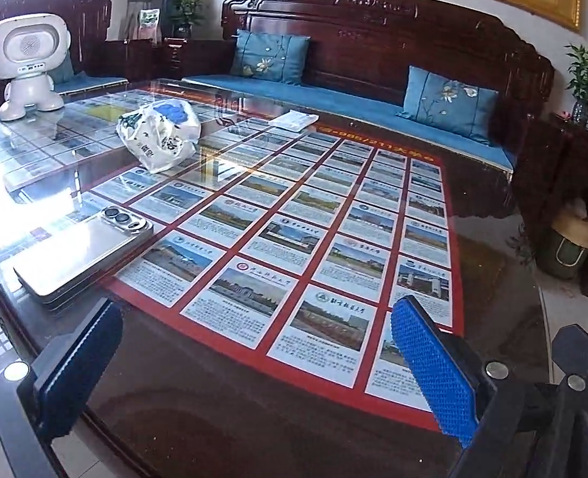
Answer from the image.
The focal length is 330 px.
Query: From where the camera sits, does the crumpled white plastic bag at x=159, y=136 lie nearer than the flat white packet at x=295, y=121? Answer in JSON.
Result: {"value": true}
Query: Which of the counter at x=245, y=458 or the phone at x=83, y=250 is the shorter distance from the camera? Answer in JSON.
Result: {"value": "counter"}
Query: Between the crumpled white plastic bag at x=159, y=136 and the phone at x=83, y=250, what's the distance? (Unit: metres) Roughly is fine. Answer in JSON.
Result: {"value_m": 0.26}
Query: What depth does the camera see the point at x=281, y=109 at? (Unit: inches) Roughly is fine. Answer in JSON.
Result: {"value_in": 36}
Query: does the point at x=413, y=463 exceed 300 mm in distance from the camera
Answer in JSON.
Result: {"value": false}
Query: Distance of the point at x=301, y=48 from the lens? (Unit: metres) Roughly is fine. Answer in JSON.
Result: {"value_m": 1.71}
